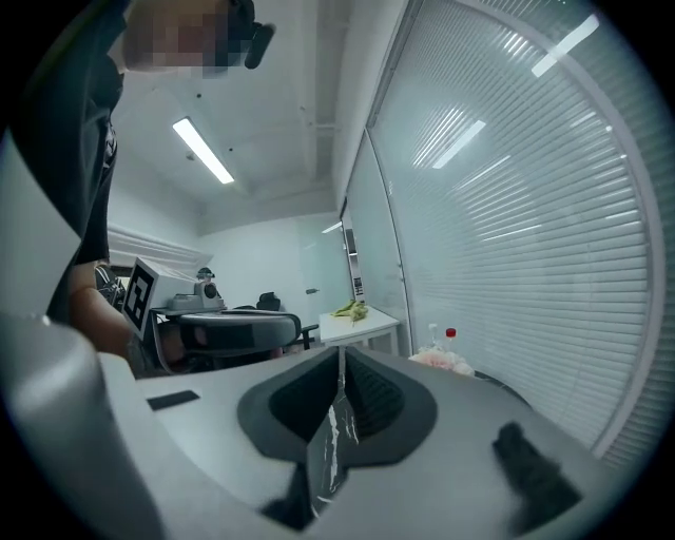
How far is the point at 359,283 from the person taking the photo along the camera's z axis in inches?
123.09

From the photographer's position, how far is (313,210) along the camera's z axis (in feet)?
10.498

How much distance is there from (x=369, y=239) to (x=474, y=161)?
121.4cm

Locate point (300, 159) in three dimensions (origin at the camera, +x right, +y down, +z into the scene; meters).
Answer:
(-0.811, -2.183, 2.773)

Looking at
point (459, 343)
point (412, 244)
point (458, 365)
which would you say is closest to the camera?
point (458, 365)

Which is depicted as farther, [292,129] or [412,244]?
[292,129]

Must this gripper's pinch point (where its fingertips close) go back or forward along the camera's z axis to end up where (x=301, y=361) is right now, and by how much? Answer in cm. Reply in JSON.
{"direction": "back", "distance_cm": 2.7}

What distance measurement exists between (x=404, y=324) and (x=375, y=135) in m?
1.470

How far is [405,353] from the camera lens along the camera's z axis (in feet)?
3.599

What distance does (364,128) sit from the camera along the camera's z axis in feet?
3.701

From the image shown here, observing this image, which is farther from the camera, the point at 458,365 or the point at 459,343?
the point at 459,343

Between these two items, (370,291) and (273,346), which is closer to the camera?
(273,346)

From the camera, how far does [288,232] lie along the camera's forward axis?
3087 mm

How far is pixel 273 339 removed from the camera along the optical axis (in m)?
0.118

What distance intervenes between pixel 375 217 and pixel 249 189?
10.478ft

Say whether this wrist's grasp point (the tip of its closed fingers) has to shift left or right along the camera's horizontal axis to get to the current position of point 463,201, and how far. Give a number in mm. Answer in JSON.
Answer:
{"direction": "right", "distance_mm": 475}

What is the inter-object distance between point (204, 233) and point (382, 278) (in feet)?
12.628

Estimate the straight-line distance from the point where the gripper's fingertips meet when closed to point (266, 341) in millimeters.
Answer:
54

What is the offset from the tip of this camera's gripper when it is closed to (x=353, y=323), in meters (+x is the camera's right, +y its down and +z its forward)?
(0.122, 0.420, 1.233)

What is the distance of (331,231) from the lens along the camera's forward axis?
3.178 meters

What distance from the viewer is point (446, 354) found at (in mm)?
240

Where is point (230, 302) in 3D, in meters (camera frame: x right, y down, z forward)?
(-2.237, 0.678, 2.828)

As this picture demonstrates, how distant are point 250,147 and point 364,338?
10.496 ft

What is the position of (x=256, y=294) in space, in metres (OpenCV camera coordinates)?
(-1.643, 0.510, 2.894)

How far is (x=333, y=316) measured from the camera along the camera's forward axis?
5.573 feet

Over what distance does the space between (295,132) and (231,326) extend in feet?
10.131

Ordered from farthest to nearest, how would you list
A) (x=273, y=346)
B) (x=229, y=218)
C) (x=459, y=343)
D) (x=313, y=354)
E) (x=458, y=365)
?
(x=229, y=218) → (x=459, y=343) → (x=458, y=365) → (x=273, y=346) → (x=313, y=354)
